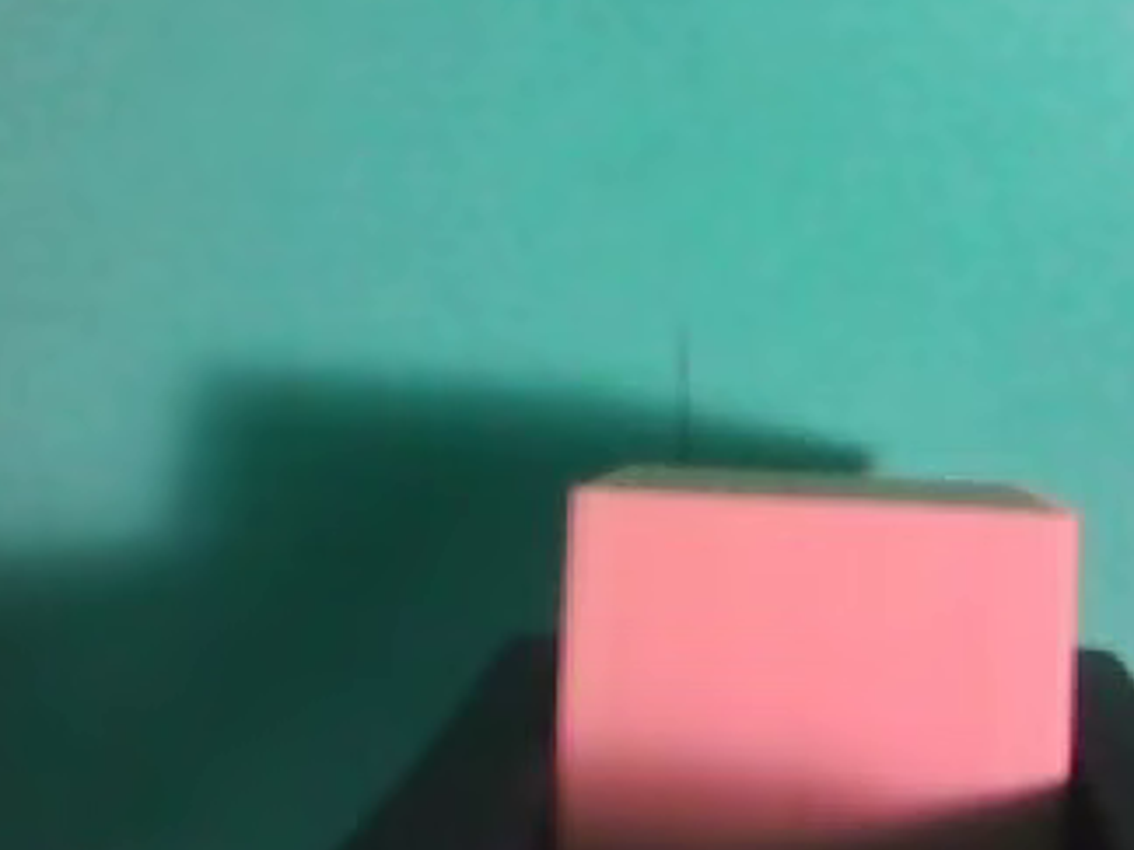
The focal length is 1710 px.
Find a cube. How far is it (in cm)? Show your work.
Pixel: (817, 690)
Opposite edges: (557, 738), (1067, 762)
Span in pixels = √((1067 - 557)² + (762 - 738)²) = 511 px
Actual span ≈ 3.0 cm
Distance from the camera = focal length × actual span / span in pixels = 1710 × 3.0 / 511 = 10.0 cm
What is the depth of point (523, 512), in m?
0.15
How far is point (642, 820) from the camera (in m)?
0.10
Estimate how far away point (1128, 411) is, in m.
0.14
